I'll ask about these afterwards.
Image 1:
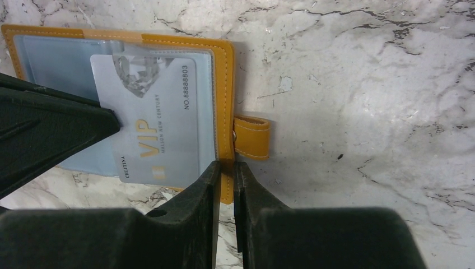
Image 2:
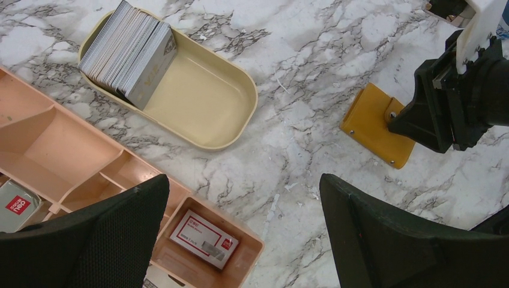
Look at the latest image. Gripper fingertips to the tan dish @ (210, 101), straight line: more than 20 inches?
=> Nope
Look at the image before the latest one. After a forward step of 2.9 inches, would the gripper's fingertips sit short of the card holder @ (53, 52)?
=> Nope
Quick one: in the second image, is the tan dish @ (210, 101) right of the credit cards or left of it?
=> right
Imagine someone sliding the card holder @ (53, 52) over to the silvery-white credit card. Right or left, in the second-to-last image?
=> right
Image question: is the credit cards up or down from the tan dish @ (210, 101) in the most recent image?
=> up
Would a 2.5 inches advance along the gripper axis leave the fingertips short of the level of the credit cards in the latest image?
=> Yep
